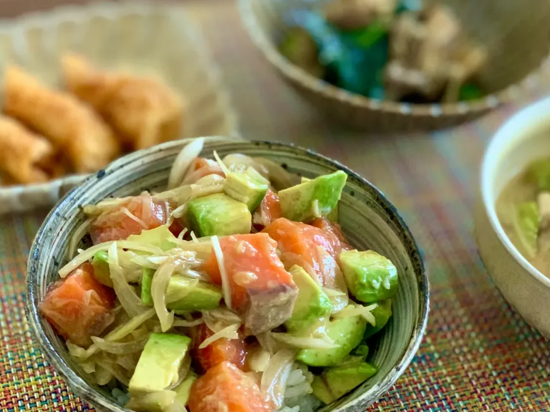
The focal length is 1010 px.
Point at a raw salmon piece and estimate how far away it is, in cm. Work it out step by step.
Location: (255, 280)
Opposite edges: (230, 235), (279, 325)
Span in the image = √((279 − 230)² + (325 − 235)²) = 102 px
Physical span ≈ 3.3 cm
Distance from the camera = focal length × physical span ÷ span in the image = 1010 × 3.3 ÷ 102 = 32.7 cm
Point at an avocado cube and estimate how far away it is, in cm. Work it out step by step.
Location: (312, 197)
Opposite edges: (281, 212), (346, 181)
Span in the image = √((346 − 281)² + (212 − 181)²) = 72 px
Physical span ≈ 2.6 cm
Distance from the camera = focal length × physical span ÷ span in the image = 1010 × 2.6 ÷ 72 = 36.5 cm
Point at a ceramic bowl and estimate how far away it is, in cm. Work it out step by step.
Location: (355, 225)
Opposite edges: (30, 266), (428, 301)
Span in the image = √((428 − 30)² + (301 − 266)²) = 400 px
Physical span ≈ 13.9 cm
Distance from the camera = focal length × physical span ÷ span in the image = 1010 × 13.9 ÷ 400 = 35.1 cm
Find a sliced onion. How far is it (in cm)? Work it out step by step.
Location: (104, 248)
Opposite edges: (57, 272), (209, 246)
Span in the image = √((209 − 57)² + (272 − 246)²) = 154 px
Physical span ≈ 5.3 cm
Distance from the camera = focal length × physical span ÷ span in the image = 1010 × 5.3 ÷ 154 = 34.8 cm
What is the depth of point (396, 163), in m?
0.476
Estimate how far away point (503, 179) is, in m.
0.427
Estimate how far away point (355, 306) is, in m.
0.344
